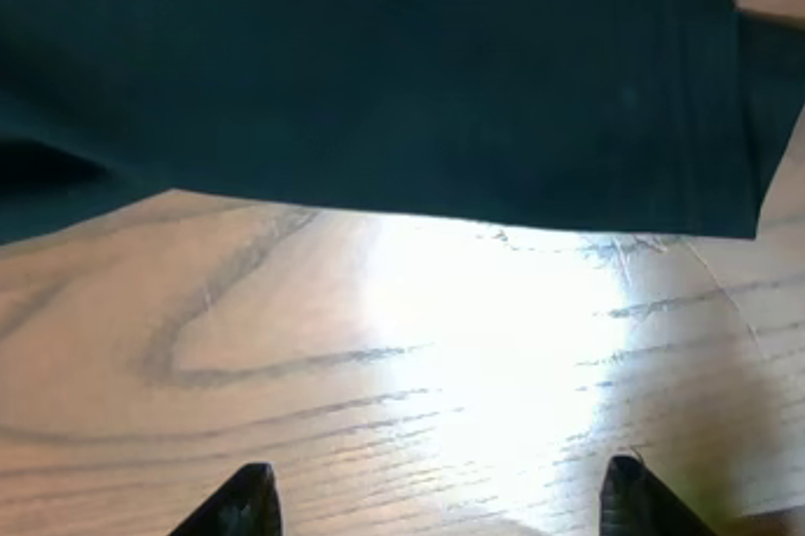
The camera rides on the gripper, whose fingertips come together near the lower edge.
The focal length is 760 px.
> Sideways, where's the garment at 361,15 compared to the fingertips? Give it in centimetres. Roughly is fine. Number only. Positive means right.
-2
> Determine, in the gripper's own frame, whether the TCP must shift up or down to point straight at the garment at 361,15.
up
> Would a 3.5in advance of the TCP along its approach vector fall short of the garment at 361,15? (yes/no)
yes
